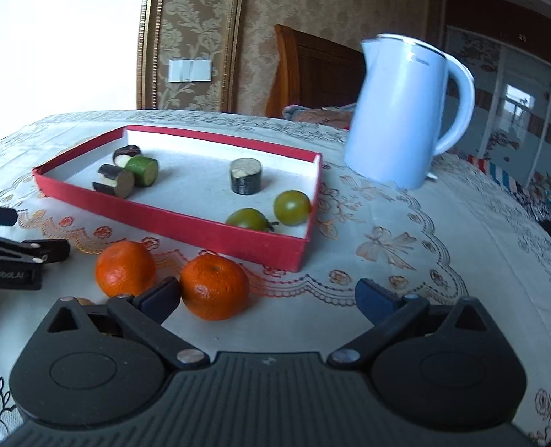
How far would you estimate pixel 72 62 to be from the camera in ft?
1.996

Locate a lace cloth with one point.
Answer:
(400, 247)

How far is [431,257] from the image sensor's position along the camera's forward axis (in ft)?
0.782

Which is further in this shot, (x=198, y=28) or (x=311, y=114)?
(x=311, y=114)

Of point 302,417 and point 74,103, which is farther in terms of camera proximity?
point 74,103

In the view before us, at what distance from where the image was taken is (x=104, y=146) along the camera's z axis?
332 millimetres

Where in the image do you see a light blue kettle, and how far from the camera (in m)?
[404, 115], 0.334 m

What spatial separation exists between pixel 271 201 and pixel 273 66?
115.3 centimetres

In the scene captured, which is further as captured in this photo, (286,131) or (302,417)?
(286,131)

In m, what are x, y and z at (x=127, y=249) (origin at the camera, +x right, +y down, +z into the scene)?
(-0.096, 0.017, 0.152)

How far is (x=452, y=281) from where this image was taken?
0.211m

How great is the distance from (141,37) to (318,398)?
1.050 m

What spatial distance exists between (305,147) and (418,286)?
1.091 feet

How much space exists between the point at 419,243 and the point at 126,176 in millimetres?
320

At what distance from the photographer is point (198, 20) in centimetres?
76.9

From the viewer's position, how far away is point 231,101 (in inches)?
42.50

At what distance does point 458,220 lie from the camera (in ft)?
1.041

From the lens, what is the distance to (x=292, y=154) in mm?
345

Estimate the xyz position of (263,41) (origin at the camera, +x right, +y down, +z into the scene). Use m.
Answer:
(-0.051, -0.865, 1.043)

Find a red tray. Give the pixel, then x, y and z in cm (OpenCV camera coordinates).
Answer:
[191,222], at (-6.3, -0.1, 19.3)
